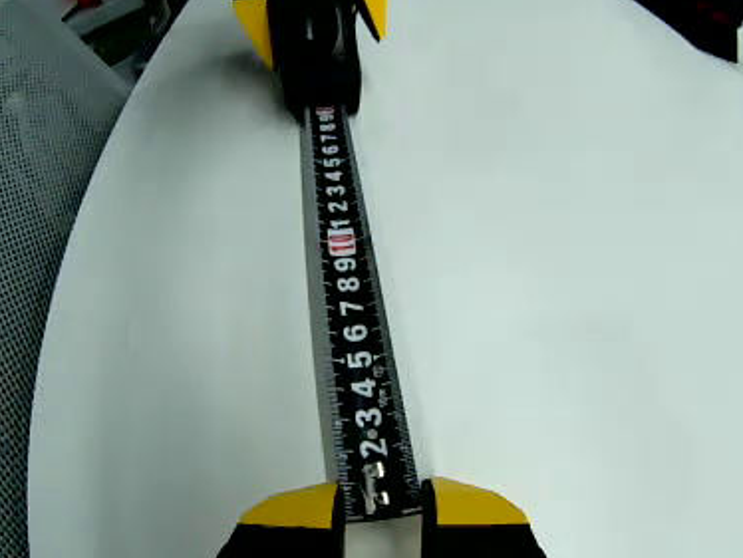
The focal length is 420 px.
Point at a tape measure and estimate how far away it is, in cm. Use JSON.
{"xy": [372, 453], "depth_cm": 12.1}
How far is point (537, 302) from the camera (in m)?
0.16
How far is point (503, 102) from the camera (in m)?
0.23
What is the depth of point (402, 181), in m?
0.20
